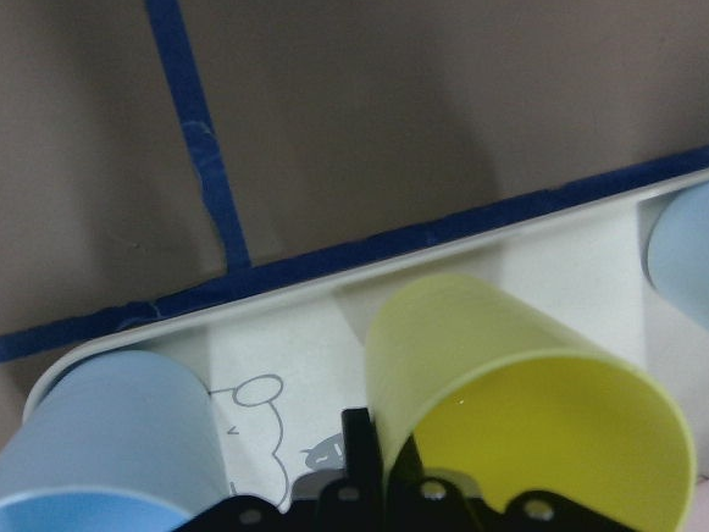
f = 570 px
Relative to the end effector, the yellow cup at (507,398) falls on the right.
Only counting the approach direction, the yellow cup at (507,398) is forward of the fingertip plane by 0.041 m.
